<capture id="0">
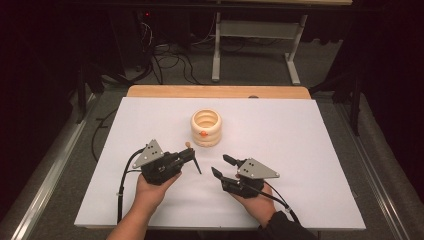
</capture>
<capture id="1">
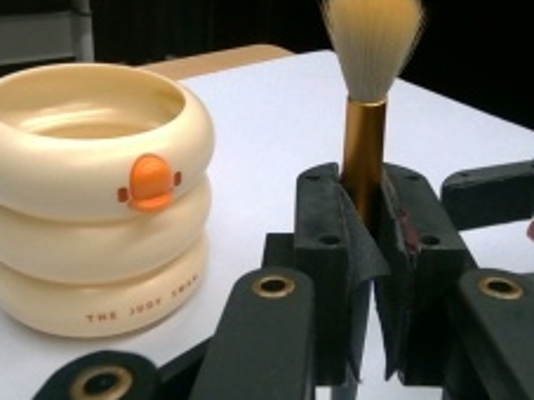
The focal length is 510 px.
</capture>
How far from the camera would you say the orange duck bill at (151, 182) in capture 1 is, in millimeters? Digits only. 190
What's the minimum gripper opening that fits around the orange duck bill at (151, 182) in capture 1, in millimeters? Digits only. 17
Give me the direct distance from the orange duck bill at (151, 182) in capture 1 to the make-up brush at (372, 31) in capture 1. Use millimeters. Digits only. 126
